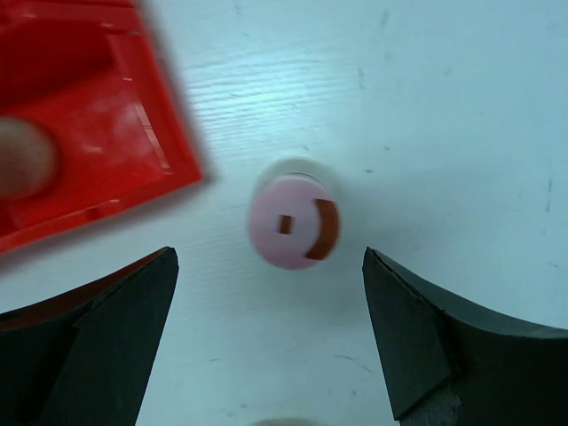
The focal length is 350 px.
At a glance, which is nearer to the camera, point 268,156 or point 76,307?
point 76,307

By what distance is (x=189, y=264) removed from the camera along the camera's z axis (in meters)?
0.288

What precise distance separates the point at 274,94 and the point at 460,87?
0.138 m

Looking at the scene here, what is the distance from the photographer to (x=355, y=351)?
300 mm

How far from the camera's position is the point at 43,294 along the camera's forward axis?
0.296m

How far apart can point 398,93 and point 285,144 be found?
3.62 inches

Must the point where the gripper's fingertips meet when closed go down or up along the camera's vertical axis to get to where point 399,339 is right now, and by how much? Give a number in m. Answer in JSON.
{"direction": "down", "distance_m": 0.019}

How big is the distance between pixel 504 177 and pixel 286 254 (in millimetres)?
200

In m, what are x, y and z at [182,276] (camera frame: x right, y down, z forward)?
(-0.085, 0.049, 0.290)

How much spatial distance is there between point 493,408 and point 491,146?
0.825ft

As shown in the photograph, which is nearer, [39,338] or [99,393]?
[39,338]

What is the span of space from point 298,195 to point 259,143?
0.371 ft

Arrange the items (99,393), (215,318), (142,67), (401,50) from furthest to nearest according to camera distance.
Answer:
(215,318)
(401,50)
(142,67)
(99,393)

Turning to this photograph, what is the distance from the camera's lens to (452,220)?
27.5 centimetres

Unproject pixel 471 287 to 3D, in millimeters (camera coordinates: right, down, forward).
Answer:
(155, 57, 285)

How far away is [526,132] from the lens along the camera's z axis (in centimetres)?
26.0

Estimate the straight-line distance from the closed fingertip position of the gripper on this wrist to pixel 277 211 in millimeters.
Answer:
29

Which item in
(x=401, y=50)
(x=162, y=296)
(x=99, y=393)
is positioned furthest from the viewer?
(x=401, y=50)

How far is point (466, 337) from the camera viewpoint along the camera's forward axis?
0.064 m

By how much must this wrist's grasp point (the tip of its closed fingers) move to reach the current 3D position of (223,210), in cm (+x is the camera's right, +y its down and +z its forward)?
(-4.3, -2.3, 12.9)

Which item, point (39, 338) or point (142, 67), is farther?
point (142, 67)

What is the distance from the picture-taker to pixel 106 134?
26.8 cm

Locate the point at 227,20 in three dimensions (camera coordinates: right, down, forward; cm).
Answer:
(-4.1, -14.4, 25.1)

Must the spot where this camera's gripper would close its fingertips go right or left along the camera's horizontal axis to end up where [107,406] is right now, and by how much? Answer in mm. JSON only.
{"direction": "left", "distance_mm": 42}

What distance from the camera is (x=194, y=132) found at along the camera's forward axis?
0.877 ft

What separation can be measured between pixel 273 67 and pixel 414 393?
0.233 m

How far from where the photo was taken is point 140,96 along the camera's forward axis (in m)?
0.220
